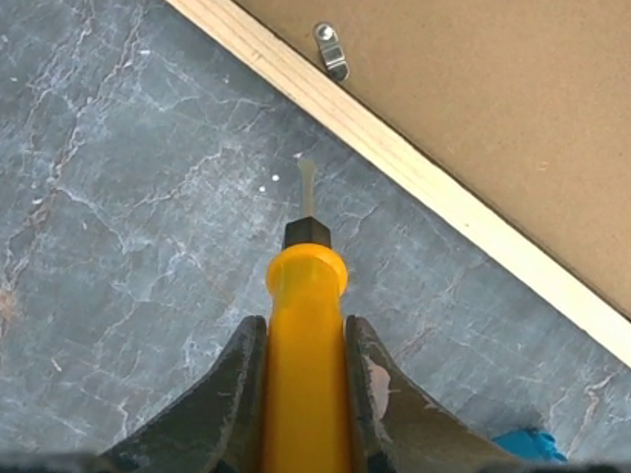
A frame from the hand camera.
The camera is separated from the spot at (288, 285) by 14.2 cm.
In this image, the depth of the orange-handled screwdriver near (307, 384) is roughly 10.5 cm.
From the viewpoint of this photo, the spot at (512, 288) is 30.1 cm away.
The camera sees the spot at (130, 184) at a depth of 28.2 cm.
